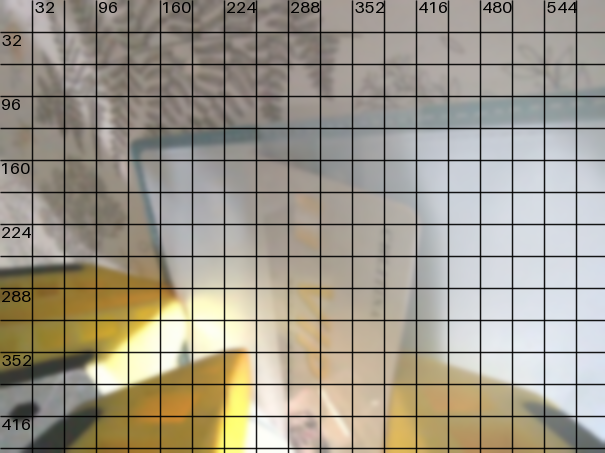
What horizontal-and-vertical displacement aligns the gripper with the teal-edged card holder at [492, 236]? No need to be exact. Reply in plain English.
Needs 4 centimetres to the right and 4 centimetres up to point at the teal-edged card holder at [492, 236].
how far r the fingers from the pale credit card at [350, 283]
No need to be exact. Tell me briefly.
Something like 3 centimetres.
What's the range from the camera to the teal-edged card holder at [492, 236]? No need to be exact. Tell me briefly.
Close to 8 centimetres.
